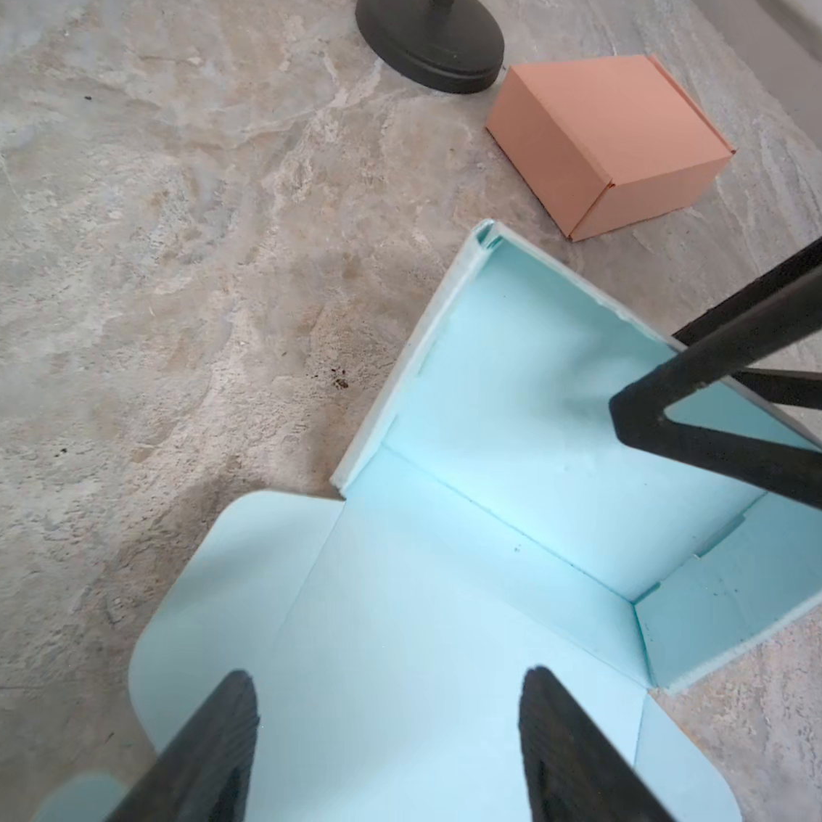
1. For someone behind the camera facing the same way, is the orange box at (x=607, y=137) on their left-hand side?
no
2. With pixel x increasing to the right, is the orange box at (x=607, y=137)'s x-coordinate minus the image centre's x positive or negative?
positive
